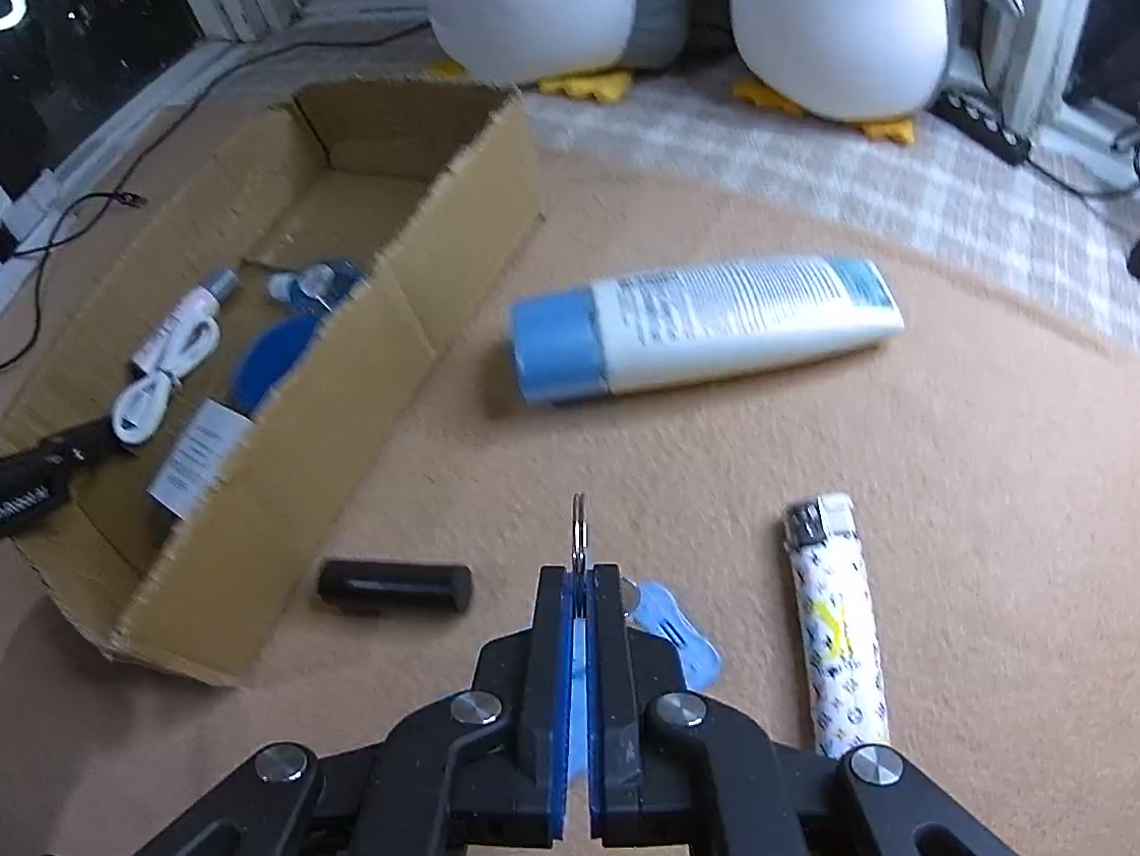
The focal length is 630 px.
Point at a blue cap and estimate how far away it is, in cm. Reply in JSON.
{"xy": [555, 327], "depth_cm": 21.3}
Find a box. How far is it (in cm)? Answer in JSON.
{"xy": [414, 181], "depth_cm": 31.2}
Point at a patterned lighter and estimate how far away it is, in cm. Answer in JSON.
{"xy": [820, 530], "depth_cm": 18.1}
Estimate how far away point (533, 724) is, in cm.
7.4
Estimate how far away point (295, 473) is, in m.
0.187
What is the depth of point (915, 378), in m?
0.212
